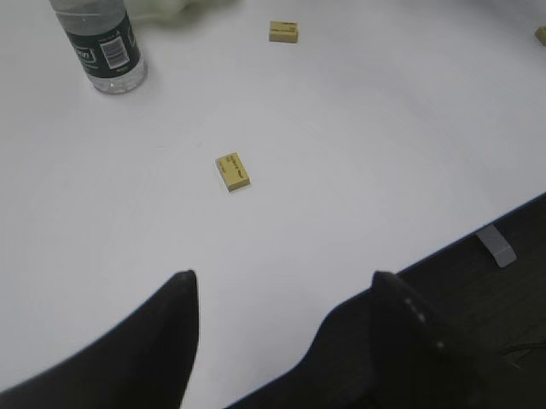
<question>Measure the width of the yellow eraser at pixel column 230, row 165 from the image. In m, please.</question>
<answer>About 0.021 m across.</answer>
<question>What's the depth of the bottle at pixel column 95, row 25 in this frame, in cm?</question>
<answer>Roughly 37.0 cm.</answer>
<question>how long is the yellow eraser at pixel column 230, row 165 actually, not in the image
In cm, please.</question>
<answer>I'd say 3.3 cm.</answer>
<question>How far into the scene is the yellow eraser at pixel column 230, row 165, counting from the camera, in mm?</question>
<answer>The depth is 385 mm.</answer>
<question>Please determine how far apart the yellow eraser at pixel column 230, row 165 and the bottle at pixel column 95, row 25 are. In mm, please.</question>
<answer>Straight line: 169 mm.</answer>
